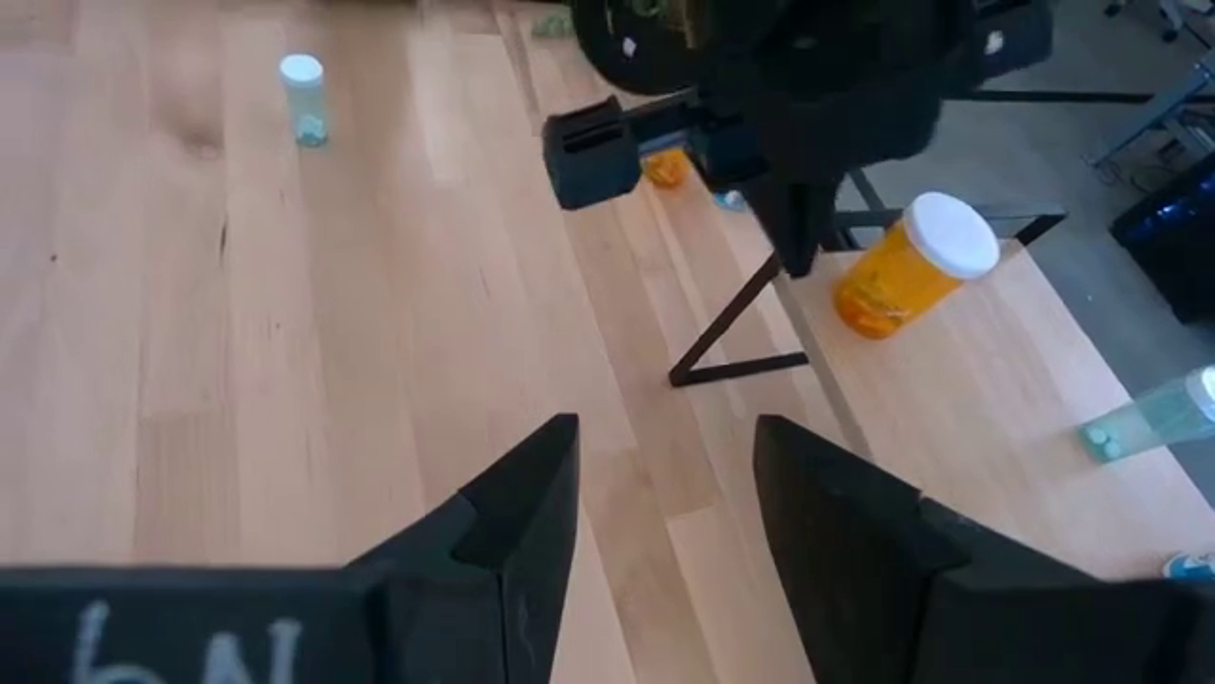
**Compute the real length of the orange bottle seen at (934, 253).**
7.7 centimeters.

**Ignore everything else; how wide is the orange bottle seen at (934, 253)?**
3.8 centimeters.

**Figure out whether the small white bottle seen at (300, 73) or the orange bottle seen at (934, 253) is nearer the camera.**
The orange bottle.

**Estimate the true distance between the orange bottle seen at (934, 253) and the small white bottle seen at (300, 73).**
40.8 centimeters.

